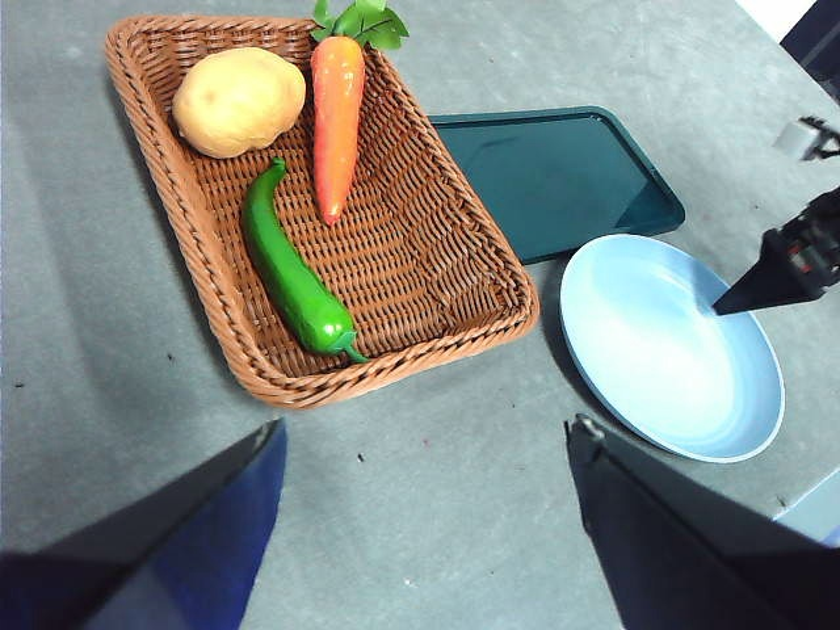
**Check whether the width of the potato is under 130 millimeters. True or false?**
true

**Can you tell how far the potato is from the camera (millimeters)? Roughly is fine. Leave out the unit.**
387

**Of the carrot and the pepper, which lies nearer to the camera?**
pepper

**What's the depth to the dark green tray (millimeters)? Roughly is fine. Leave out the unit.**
550

